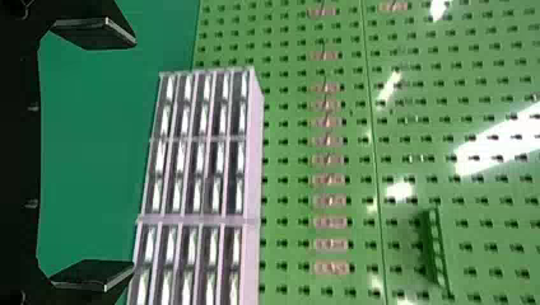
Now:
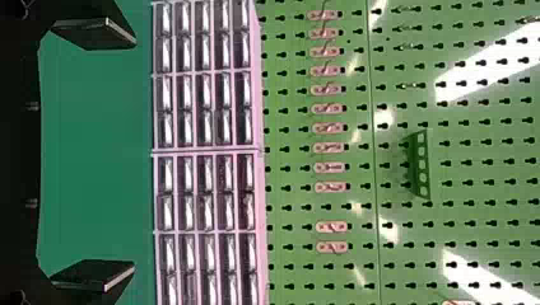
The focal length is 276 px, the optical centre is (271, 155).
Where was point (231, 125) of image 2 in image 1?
[221, 194]
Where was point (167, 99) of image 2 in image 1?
[160, 164]
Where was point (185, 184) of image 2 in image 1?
[166, 257]
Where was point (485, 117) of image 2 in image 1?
[507, 195]
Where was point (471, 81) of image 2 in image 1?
[485, 157]
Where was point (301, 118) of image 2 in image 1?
[301, 189]
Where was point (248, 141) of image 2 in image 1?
[238, 213]
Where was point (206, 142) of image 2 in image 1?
[194, 211]
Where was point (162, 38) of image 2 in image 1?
[163, 106]
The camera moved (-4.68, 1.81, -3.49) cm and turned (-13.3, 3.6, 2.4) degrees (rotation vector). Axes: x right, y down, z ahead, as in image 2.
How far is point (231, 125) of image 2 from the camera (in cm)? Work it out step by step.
Match in image 1: (221, 194)
Lens distortion: small
Corrected for the turn = (221, 194) rotated by (13.3, -3.6, -2.4) degrees = (204, 132)
Shift in x = 204 − 231 = -27 px
Pixels from centre = 204 − 271 = -67 px
Depth = (focal length × move right − pixels from centre × move ahead) ÷ shift = (276 × (-4.68) − (-67) × (-3.49)) ÷ (-27) = (-1291.68 − 233.83) ÷ (-27) = -1525.51 ÷ (-27) = 56.5 cm
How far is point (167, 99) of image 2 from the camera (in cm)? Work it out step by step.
Match in image 1: (160, 164)
Lens distortion: small
Corrected for the turn = (160, 164) rotated by (13.3, -3.6, -2.4) degrees = (136, 104)
Shift in x = 136 − 167 = -31 px
Pixels from centre = 136 − 271 = -135 px
Depth = (focal length × move right − pixels from centre × move ahead) ÷ shift = (276 × (-4.68) − (-135) × (-3.49)) ÷ (-31) = (-1291.68 − 471.15) ÷ (-31) = -1762.83 ÷ (-31) = 56.9 cm
